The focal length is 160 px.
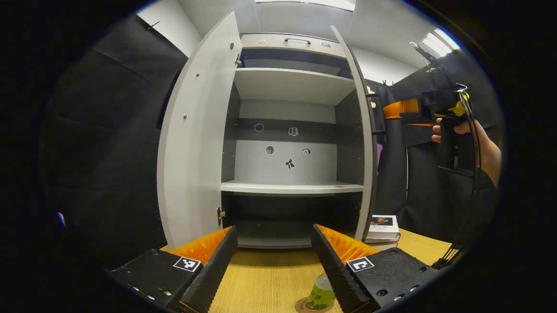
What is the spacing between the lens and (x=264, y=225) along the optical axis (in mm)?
556

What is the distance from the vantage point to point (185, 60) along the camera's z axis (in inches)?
29.91

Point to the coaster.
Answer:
(302, 308)

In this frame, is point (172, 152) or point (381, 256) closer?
point (381, 256)

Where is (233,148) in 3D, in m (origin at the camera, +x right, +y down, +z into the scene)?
(-0.182, -0.038, 0.609)

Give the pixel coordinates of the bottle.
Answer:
(322, 292)

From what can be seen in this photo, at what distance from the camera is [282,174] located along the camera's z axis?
68.5cm

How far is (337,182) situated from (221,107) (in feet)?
1.78

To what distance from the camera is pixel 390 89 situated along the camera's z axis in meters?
1.07

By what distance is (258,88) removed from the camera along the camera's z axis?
57.7 cm

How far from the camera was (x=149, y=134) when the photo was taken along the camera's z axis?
602mm

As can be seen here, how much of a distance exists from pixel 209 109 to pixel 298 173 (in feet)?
1.67

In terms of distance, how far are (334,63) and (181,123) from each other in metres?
0.67

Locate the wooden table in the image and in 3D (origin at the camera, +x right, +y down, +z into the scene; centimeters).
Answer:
(266,277), at (-3.7, 43.0, 33.9)

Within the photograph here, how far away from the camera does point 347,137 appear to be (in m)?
0.59

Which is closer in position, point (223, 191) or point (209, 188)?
point (209, 188)

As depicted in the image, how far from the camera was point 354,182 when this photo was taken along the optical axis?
1.719 ft

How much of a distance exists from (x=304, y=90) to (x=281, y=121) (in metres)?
0.19

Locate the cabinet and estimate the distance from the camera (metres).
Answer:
(290, 144), 0.687 metres

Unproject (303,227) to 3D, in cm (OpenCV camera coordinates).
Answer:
(9.7, 31.5, 54.0)

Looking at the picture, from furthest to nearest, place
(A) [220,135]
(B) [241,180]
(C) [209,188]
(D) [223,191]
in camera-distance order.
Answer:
(B) [241,180]
(D) [223,191]
(A) [220,135]
(C) [209,188]
